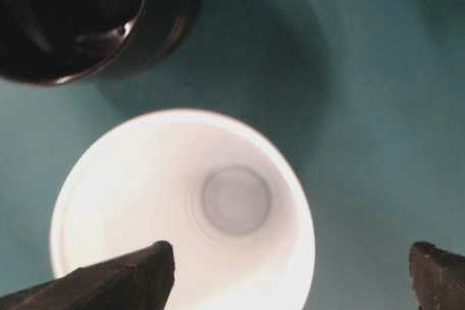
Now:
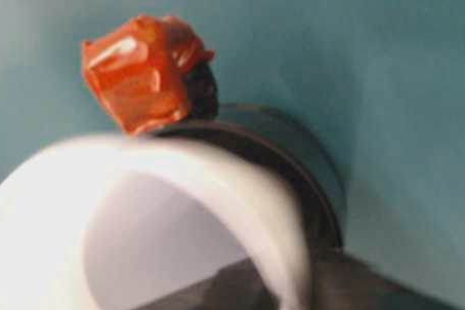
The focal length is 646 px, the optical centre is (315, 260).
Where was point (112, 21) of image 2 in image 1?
out of view
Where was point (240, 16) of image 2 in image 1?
out of view
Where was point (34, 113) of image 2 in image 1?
out of view
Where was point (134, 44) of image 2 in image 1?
out of view
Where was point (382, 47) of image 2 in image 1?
out of view
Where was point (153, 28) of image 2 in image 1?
out of view
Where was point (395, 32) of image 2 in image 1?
out of view
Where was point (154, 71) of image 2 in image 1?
out of view
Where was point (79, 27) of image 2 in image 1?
out of view
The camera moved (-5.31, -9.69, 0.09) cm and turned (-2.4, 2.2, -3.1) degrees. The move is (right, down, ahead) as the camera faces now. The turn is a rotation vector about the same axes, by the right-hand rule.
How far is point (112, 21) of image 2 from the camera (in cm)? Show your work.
In image 1: out of view, so can't triangulate
Estimated depth ≈ 21.5 cm
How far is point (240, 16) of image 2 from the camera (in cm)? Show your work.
In image 1: out of view, so can't triangulate
Estimated depth ≈ 21.1 cm
